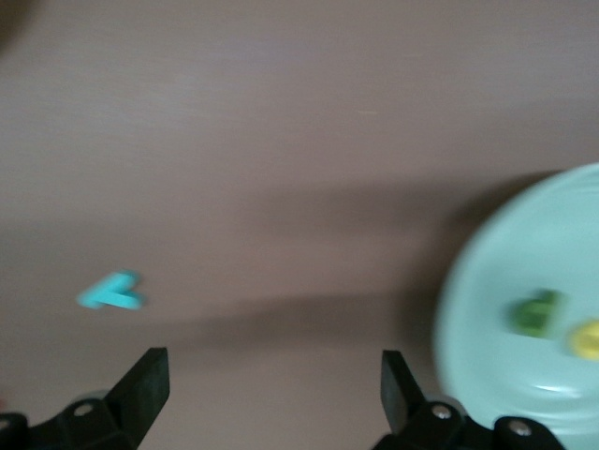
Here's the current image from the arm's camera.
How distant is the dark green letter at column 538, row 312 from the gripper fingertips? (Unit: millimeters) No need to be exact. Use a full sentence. The dark green letter at column 538, row 312 lies roughly 175 millimetres from the fingertips.
